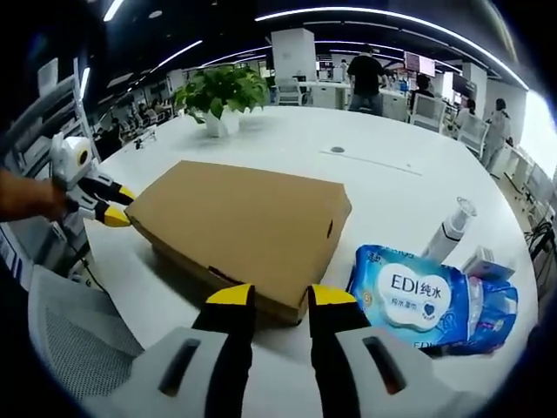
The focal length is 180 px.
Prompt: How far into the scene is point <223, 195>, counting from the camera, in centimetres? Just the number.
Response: 20.9

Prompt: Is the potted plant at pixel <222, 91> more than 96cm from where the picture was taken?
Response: No.

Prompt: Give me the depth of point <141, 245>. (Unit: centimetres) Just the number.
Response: 28.0

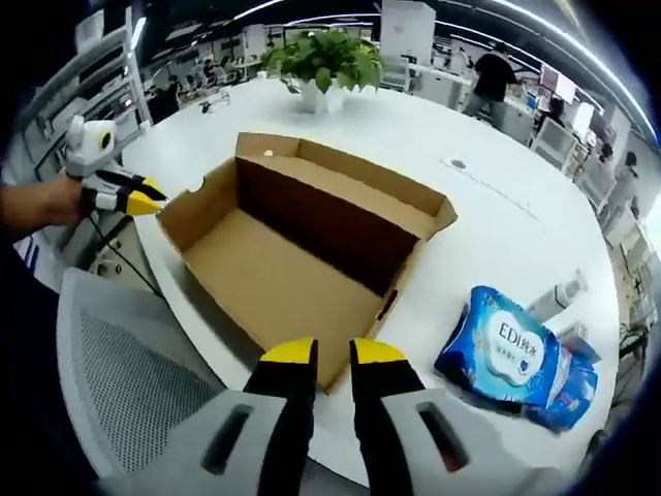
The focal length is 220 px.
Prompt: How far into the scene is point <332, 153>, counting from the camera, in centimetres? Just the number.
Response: 37.6

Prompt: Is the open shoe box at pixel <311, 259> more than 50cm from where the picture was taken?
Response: No.

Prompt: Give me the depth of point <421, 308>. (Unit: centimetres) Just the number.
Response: 23.6

